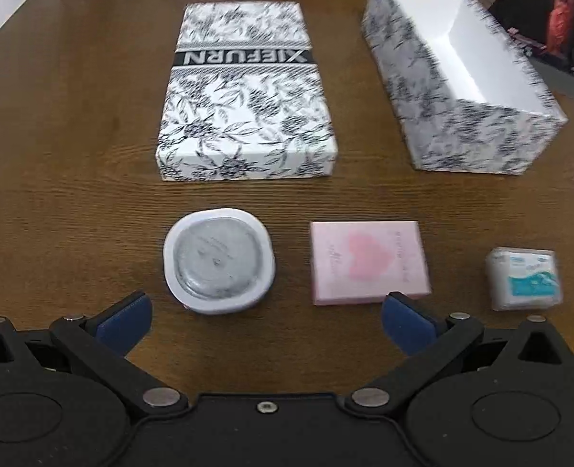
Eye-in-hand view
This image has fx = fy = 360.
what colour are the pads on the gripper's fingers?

dark blue

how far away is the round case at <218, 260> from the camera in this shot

approximately 25.4 cm

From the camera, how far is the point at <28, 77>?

approximately 37.9 cm

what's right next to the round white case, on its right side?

a pink rectangular box is to the right of the round white case.

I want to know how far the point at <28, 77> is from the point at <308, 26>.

approximately 42.2 cm

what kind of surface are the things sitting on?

a brown wooden table

